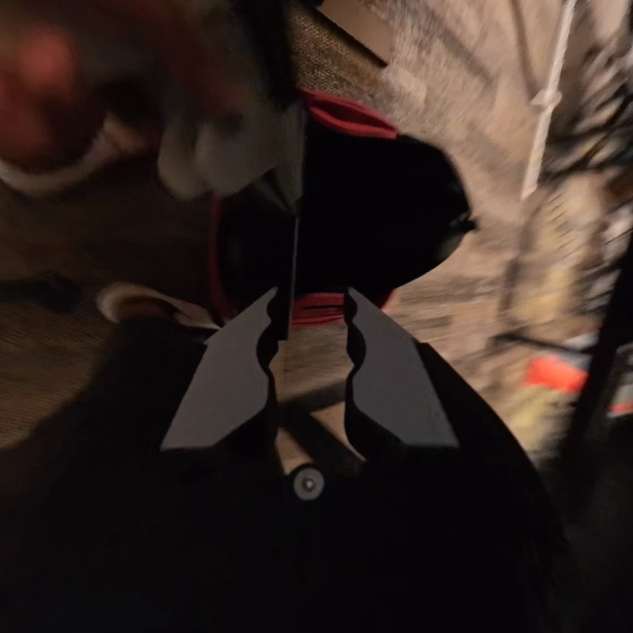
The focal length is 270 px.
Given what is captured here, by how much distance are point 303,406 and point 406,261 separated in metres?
0.714

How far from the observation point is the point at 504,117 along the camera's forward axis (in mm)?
1229

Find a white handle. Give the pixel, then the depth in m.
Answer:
[198,155], 0.114 m

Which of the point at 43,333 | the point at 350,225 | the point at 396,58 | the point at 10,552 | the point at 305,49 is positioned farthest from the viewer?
the point at 396,58

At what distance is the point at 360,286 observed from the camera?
245mm

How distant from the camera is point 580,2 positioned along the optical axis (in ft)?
4.690

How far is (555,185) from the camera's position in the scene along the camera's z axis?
71.41 inches

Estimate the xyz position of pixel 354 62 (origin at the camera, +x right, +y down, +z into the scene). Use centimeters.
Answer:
(10.3, -68.1, 71.2)

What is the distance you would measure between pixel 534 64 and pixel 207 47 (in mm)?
1978

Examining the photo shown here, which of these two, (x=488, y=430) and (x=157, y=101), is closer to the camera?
(x=488, y=430)

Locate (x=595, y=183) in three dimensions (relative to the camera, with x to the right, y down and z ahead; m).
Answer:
(2.485, -1.183, 2.367)

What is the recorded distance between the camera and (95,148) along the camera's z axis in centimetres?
40.7

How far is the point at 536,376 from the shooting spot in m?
2.598

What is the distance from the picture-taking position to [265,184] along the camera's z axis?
0.183 m

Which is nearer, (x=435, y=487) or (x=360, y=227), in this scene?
(x=435, y=487)

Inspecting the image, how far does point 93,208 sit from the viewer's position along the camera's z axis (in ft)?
1.516

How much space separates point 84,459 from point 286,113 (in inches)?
5.75

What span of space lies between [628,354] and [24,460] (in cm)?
74.3
